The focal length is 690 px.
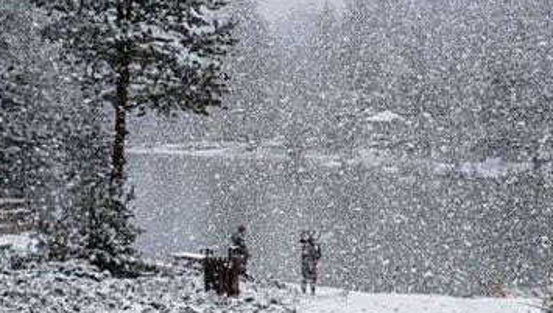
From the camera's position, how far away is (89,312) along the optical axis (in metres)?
11.8

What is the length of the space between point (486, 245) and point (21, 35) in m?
28.9

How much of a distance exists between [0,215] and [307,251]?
1310cm

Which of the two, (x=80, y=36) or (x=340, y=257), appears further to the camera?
(x=340, y=257)

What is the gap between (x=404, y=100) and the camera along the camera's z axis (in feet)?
200

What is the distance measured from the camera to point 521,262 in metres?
27.9

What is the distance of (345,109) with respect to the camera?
2601 inches

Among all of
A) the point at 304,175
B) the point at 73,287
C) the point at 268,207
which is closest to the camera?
the point at 73,287

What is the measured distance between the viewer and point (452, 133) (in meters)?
55.2

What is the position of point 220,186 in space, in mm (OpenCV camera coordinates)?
(-4105, 2110, 50600)

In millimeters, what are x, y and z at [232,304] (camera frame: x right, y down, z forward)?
(-911, 3035, 14586)

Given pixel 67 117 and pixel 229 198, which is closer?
pixel 67 117

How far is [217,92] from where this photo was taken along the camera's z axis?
61.5ft

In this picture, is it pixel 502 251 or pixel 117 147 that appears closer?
pixel 117 147

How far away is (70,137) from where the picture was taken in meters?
33.2

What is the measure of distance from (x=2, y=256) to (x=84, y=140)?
1494 cm

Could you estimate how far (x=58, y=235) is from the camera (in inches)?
704

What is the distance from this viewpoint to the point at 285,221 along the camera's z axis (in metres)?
36.3

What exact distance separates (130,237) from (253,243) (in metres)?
14.9

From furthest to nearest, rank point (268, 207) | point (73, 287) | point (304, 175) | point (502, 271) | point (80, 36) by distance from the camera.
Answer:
point (304, 175) > point (268, 207) > point (502, 271) > point (80, 36) > point (73, 287)

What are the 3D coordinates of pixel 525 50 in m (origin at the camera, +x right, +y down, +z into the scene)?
(17.77, -7.59, 49.39)

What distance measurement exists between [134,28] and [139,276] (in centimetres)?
615

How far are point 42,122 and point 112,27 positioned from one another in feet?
57.0
